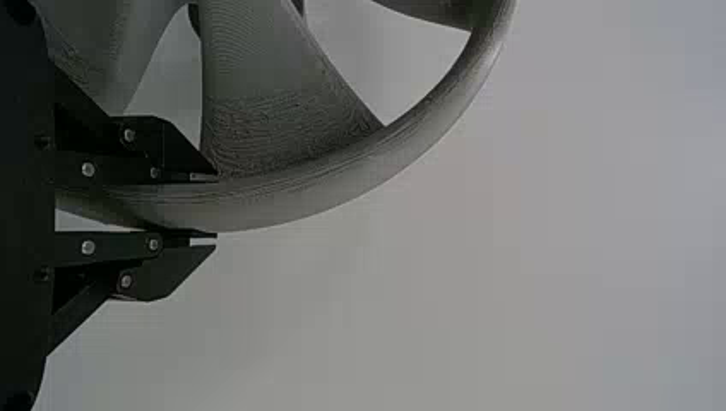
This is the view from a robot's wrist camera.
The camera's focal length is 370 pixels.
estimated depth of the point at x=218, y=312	254 mm
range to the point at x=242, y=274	260 mm
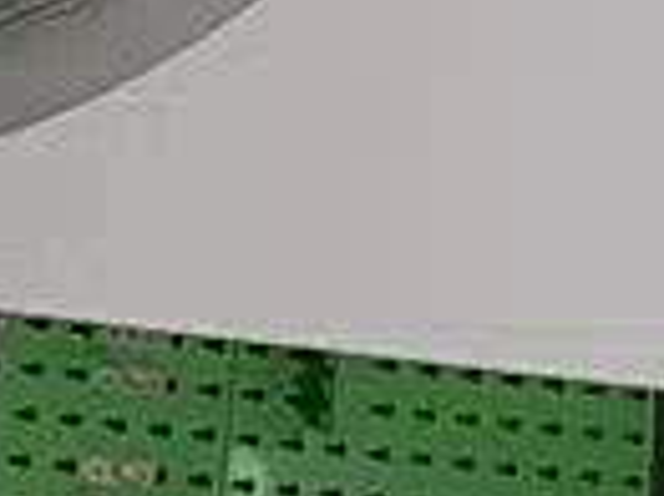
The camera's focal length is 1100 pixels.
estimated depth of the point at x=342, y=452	1241 mm
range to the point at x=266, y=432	1224 mm
